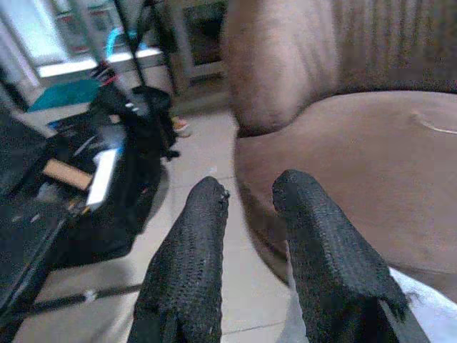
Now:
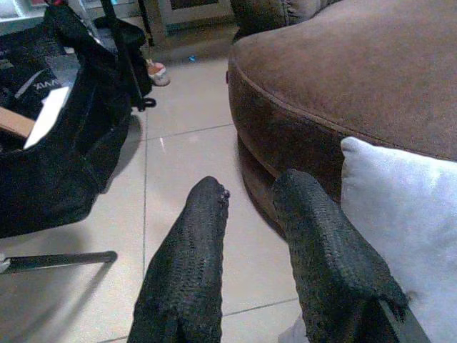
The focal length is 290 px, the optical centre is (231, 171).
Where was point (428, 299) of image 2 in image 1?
hidden
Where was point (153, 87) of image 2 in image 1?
[178, 139]
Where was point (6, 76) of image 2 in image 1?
[70, 140]
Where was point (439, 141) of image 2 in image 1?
hidden
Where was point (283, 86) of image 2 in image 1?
[262, 187]
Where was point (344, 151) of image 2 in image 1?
hidden
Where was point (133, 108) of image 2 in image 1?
[162, 159]
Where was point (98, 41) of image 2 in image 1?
[136, 111]
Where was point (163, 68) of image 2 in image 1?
[186, 124]
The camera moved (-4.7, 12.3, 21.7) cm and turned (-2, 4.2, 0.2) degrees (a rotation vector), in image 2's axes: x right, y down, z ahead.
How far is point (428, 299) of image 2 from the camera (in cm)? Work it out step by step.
Same point in image 1: hidden, so can't triangulate
Depth by eye ≈ 23.1 cm
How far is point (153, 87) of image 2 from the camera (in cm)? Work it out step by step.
Same point in image 1: (178, 139)
Lens distortion: small
With the camera's turn undone = (178, 139) rotated by (2, -4.2, -0.2) degrees = (155, 128)
Shift in y = 128 − 87 = 41 px
Pixels from centre = 128 − 171 = -43 px
Depth = (focal length × move down − pixels from centre × move ahead) ÷ shift = (290 × 12.3 − (-43) × 21.7) ÷ 41 = (3567 − (-933.1)) ÷ 41 = 4500.1 ÷ 41 = 109.8 cm
